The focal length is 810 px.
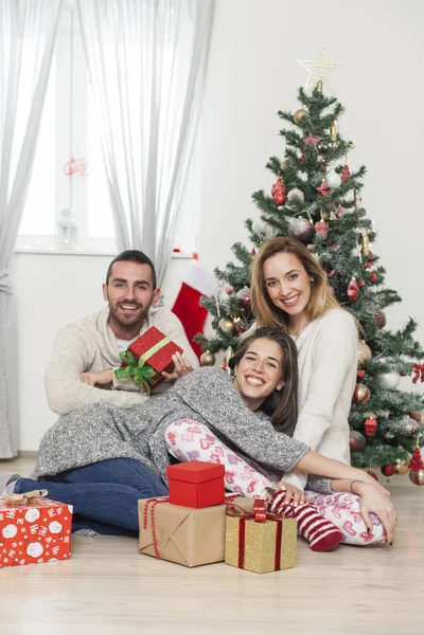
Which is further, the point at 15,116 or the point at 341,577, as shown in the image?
the point at 15,116

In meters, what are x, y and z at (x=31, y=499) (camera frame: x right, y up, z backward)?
(-0.51, -0.51, -2.27)

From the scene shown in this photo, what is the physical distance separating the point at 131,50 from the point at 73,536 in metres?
2.81

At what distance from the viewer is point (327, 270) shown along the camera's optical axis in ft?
11.0

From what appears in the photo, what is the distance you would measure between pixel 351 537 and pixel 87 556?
78cm

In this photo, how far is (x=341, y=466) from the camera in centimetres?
246

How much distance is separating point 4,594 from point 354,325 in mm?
1467

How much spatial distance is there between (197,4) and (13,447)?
8.34 ft

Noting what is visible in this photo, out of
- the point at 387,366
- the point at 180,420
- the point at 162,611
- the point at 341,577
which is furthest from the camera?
the point at 387,366

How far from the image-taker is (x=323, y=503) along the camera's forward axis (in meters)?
2.48

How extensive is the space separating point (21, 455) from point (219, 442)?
7.05 feet

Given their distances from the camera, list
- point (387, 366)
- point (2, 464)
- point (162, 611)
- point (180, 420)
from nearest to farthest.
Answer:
point (162, 611) < point (180, 420) < point (387, 366) < point (2, 464)

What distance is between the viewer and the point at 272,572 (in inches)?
83.9

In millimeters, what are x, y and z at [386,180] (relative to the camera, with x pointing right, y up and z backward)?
(954, 751, -4422)

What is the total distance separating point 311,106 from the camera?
3.41 metres

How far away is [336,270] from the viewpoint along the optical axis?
329cm

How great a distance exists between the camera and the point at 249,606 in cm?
183

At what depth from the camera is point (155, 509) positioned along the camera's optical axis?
7.22ft

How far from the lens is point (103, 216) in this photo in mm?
4520

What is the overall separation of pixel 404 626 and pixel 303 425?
881 mm

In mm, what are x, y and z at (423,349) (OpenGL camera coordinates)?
(1133, -173, -4328)

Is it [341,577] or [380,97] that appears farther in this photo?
[380,97]

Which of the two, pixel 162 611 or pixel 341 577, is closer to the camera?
pixel 162 611
